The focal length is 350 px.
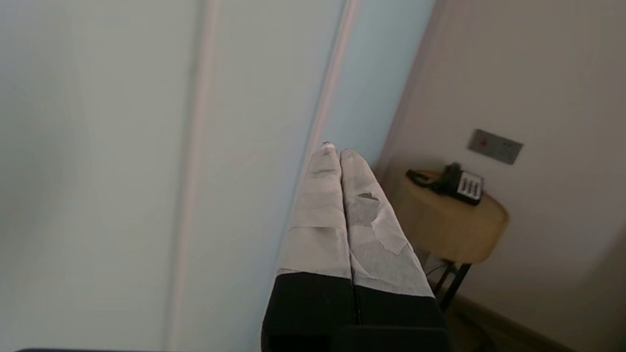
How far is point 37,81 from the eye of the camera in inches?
8.85

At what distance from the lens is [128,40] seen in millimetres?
268

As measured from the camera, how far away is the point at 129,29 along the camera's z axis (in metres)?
0.27

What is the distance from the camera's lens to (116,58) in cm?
26.6

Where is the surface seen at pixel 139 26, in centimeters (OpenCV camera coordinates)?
(-13.9, -12.0, 27.3)

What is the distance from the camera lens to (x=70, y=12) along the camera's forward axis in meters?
0.23

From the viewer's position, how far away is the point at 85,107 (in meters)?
0.26

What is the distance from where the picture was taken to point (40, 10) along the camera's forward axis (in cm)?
21.4

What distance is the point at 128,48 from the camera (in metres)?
0.27

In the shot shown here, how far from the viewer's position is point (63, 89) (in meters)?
0.24
